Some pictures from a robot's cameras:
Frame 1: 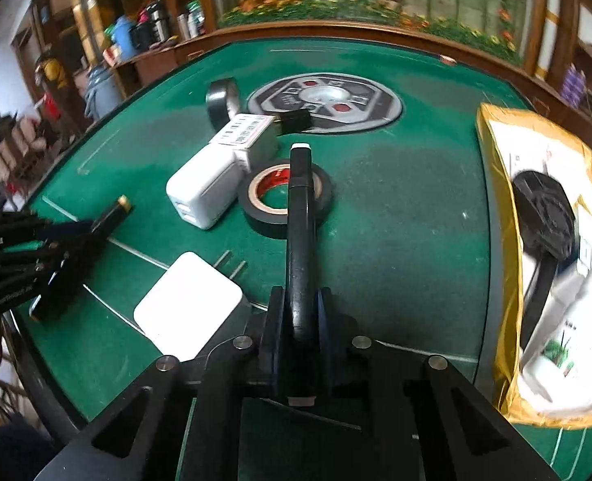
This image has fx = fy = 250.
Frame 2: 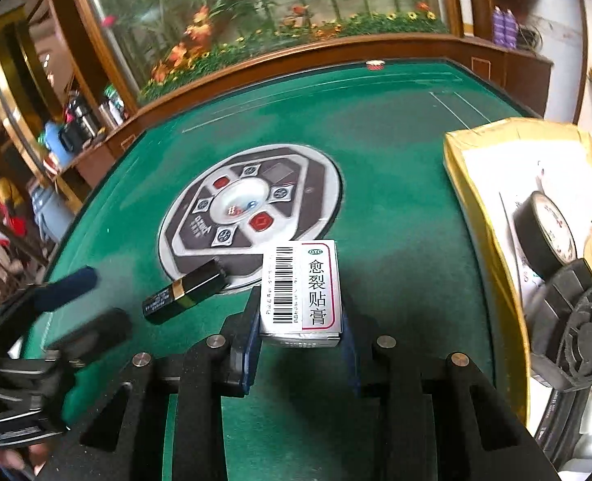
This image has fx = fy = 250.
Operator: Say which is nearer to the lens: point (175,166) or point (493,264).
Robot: point (493,264)
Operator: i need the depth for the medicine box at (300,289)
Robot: 104 millimetres
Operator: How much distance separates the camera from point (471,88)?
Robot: 292 millimetres
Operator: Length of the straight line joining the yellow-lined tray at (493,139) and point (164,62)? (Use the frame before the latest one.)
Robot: 1722 millimetres
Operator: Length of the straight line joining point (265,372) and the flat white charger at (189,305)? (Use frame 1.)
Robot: 56 millimetres
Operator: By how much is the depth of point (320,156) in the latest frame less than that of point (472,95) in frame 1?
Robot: 49 millimetres
